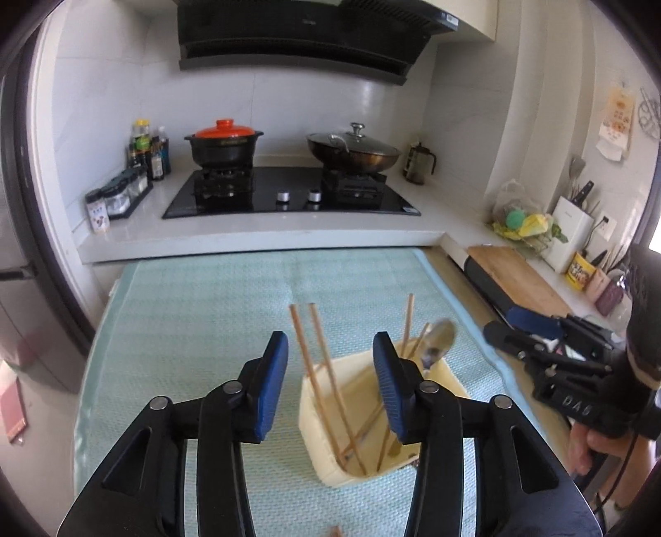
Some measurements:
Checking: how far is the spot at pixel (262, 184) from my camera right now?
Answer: 77.9 cm
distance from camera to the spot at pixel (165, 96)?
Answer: 66.6 cm
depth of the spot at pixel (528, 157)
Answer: 66.8 cm
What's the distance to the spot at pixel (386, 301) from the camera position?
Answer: 51.4 cm
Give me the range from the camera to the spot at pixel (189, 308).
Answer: 42.2 cm
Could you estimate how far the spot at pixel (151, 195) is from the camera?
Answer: 65.8 cm
